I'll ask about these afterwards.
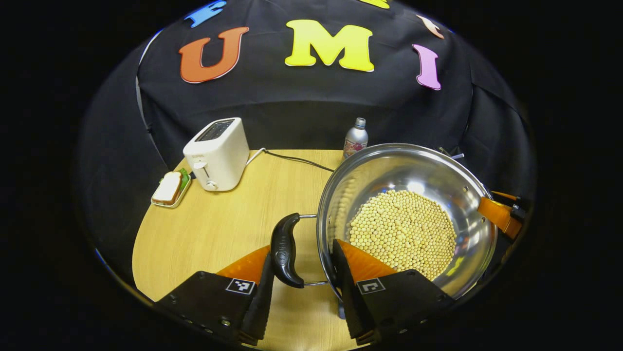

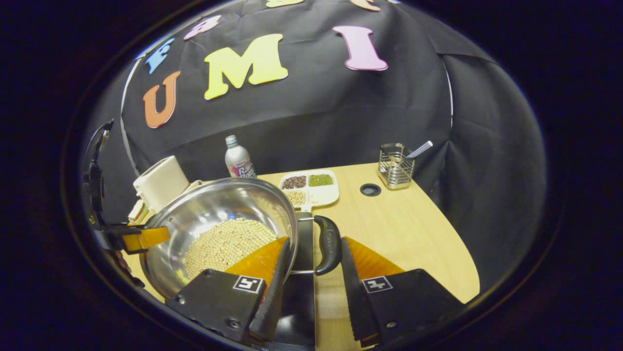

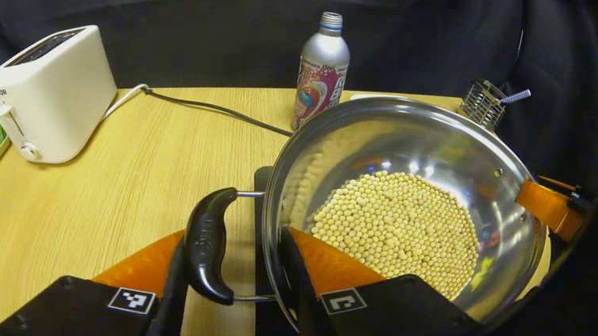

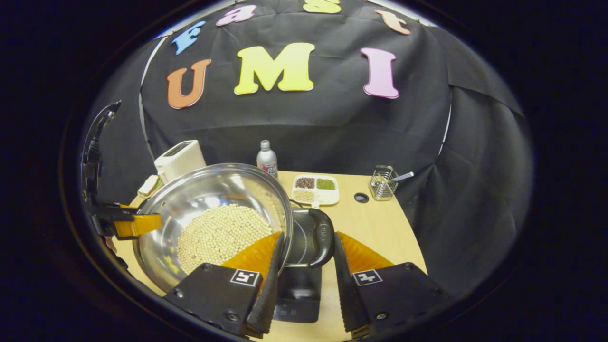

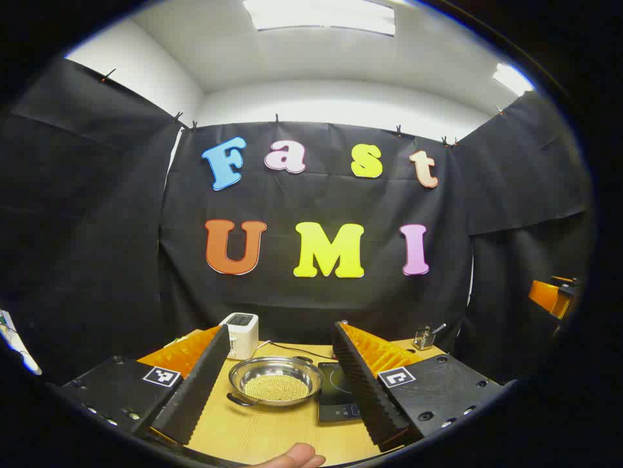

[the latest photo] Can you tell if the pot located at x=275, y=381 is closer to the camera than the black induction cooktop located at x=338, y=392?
no
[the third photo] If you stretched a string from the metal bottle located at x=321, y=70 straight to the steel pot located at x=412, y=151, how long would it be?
I get 14.5 cm.
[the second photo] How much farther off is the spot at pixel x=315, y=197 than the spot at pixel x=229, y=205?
Looks like 12.2 cm.
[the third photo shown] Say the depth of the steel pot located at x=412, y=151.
Looks like 26.2 cm.
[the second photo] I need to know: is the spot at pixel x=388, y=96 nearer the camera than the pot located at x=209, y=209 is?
no
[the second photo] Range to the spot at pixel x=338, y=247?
Looks like 12.1 cm.
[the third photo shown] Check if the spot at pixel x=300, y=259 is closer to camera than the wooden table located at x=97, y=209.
yes
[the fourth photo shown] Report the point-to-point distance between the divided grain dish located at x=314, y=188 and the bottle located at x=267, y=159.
They're about 20.1 cm apart.
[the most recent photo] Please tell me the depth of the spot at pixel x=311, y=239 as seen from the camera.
Roughly 96.7 cm from the viewpoint.
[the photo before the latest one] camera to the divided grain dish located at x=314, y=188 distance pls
I'd estimate 53.8 cm.
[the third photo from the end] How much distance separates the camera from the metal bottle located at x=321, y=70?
I'd say 26.5 cm.
